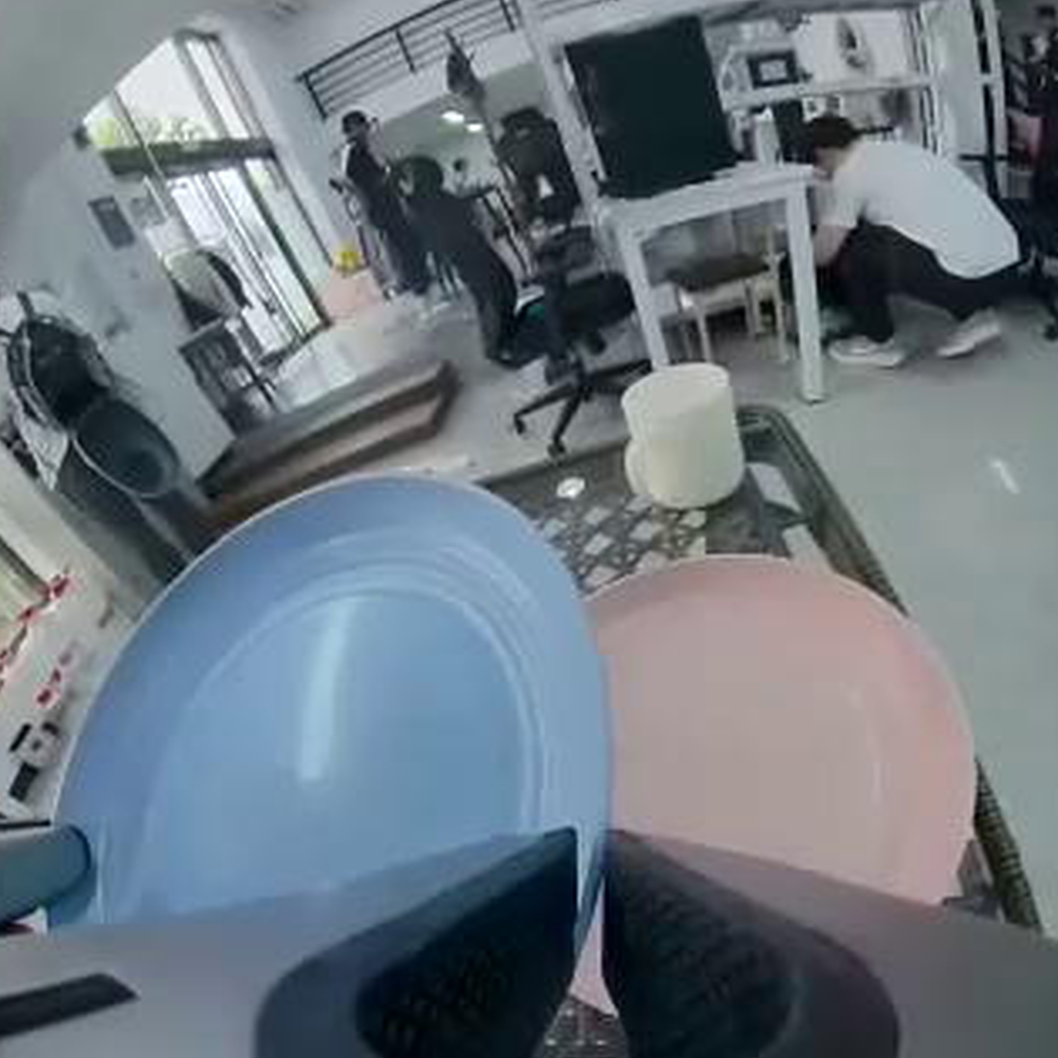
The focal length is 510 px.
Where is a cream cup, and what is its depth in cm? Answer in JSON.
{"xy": [680, 431], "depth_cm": 35.0}
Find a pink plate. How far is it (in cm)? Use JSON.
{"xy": [801, 720], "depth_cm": 25.3}
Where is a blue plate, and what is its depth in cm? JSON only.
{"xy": [330, 683], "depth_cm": 15.3}
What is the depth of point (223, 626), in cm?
15.9
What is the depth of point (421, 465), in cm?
219.8
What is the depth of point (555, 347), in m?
1.608
